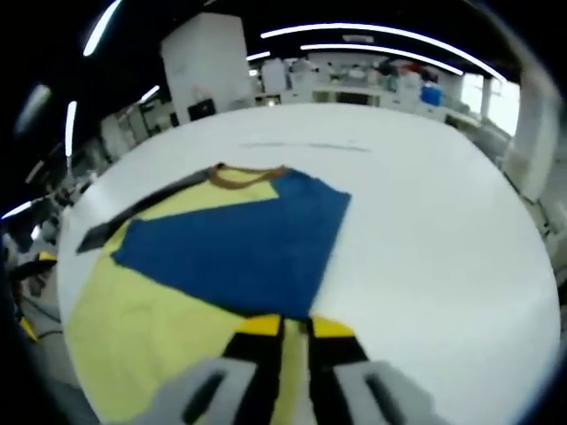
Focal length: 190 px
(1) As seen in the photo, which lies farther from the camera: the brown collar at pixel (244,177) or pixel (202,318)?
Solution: brown collar at pixel (244,177)
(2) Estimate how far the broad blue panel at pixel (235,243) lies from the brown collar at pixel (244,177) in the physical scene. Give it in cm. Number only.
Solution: 13.4
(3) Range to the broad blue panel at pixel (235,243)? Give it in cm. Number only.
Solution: 17.5
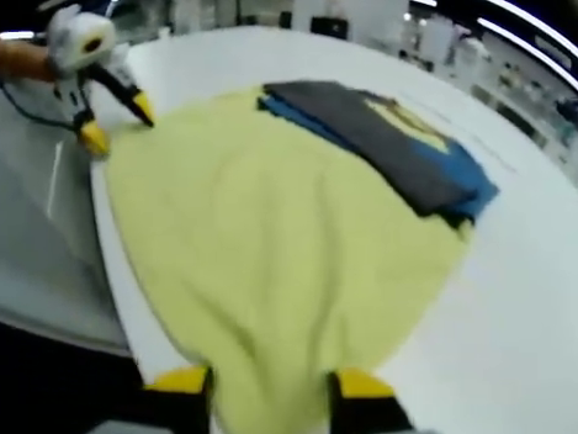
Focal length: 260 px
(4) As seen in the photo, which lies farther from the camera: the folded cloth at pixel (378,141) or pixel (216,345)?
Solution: folded cloth at pixel (378,141)
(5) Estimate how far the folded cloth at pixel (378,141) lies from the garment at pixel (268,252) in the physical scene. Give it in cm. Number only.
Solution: 20.0
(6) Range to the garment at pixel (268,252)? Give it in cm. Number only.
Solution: 16.1
